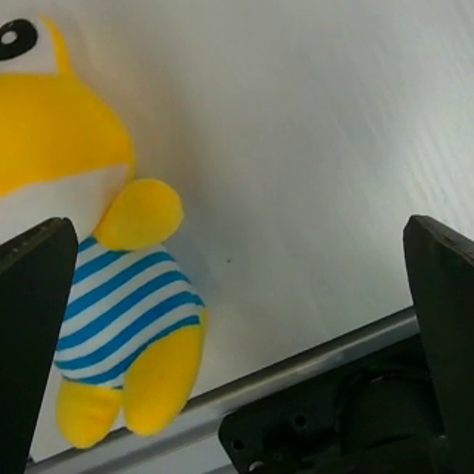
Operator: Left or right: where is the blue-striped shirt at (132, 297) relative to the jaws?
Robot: Left
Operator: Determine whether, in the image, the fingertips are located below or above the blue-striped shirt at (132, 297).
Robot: Above
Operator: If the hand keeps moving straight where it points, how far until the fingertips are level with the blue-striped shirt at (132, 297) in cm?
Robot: Approx. 3.6 cm
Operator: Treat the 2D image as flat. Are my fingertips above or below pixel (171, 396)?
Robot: Above
